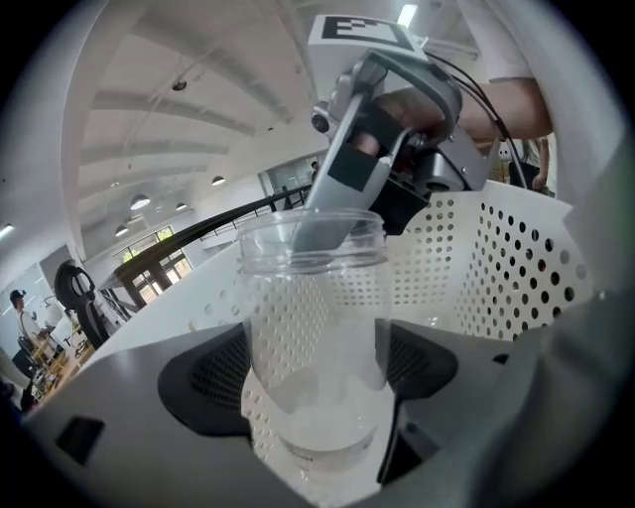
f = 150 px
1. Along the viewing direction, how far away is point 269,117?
389.2 centimetres
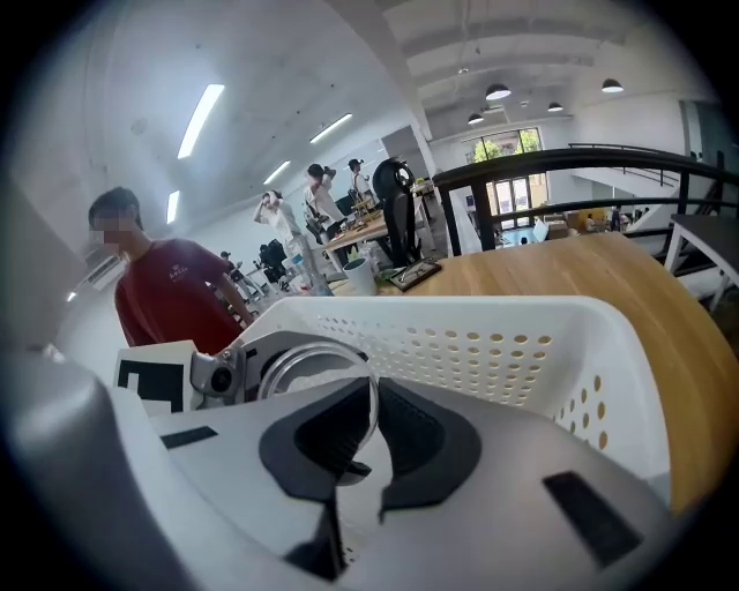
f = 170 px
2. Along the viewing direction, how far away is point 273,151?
393.9 centimetres
